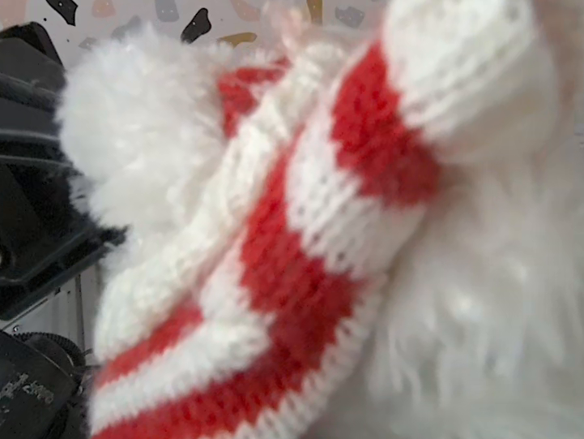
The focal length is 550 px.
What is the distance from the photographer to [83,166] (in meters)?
0.094

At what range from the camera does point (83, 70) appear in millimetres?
101

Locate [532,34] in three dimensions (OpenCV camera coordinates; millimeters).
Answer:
(22, -16, 49)

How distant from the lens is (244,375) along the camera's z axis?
6.9 centimetres

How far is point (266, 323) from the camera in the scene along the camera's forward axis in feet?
0.211

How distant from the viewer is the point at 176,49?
93mm

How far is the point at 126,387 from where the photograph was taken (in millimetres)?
85

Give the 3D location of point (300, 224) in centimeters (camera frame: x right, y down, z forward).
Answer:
(0.1, 0.0, 6.0)

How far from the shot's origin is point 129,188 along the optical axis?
0.084 metres

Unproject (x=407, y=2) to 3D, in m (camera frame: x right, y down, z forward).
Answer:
(0.011, -0.019, 0.050)

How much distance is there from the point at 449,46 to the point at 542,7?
1.0cm

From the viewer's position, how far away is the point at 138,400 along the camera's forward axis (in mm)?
83

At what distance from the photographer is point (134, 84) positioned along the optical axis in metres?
0.089
